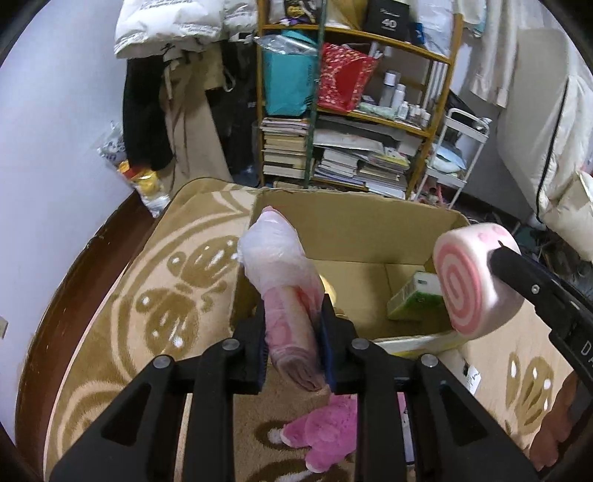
Q: Guess how far the point at (335, 258) is from the lens.
A. 22.9 inches
B. 2.9 inches
C. 5.8 inches
D. 11.5 inches
A: D. 11.5 inches
Q: In this image, which is closer: the point at (159, 276) or the point at (307, 162)?
A. the point at (159, 276)
B. the point at (307, 162)
A: A. the point at (159, 276)
Q: dist the point at (130, 347) to the point at (335, 258)?
A. 23.2 inches
B. 5.7 inches
C. 11.5 inches
D. 46.9 inches
A: C. 11.5 inches
Q: depth from camera for the point at (170, 101)
A. 23.8 inches
B. 11.9 inches
C. 94.4 inches
D. 47.3 inches
A: A. 23.8 inches
Q: distance from camera to the point at (390, 191)?
A. 36.7 inches
B. 22.2 inches
A: A. 36.7 inches
Q: Which object, the point at (238, 84) or the point at (130, 347), has more distance to the camera?
A. the point at (130, 347)
B. the point at (238, 84)
A: B. the point at (238, 84)
